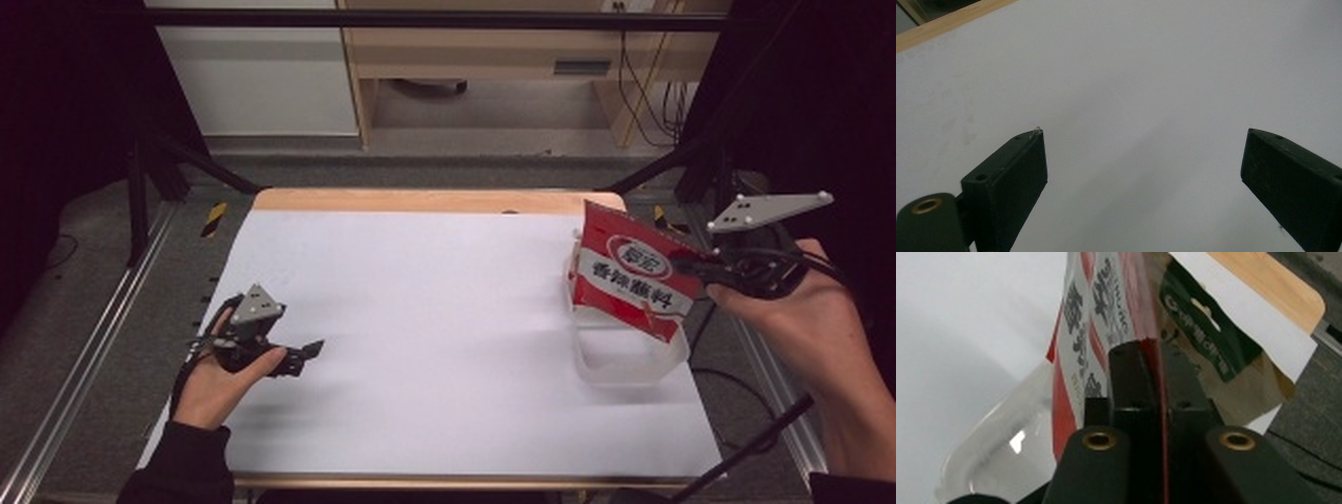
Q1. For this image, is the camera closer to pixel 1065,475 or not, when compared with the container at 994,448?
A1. yes

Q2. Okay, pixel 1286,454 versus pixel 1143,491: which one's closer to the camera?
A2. pixel 1143,491

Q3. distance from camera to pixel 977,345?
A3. 14.1 inches

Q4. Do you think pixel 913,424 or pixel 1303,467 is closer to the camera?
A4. pixel 913,424

